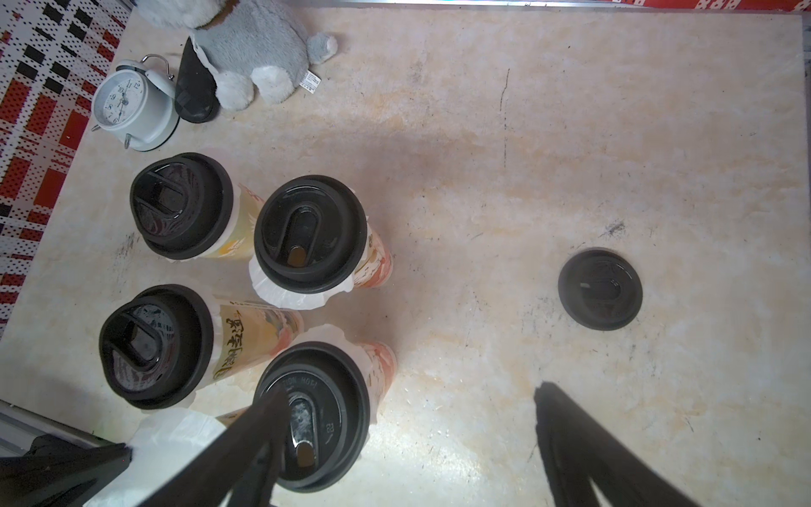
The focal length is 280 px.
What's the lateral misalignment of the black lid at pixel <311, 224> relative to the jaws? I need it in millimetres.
left: 76 millimetres

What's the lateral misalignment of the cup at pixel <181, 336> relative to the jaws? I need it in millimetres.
left: 175 millimetres

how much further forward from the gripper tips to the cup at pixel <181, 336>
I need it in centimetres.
10.2 centimetres

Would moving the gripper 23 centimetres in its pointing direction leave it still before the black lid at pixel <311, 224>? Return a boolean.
false

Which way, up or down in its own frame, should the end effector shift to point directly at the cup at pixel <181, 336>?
down

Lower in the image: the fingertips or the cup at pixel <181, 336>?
the fingertips

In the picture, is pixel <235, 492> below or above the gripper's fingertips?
below

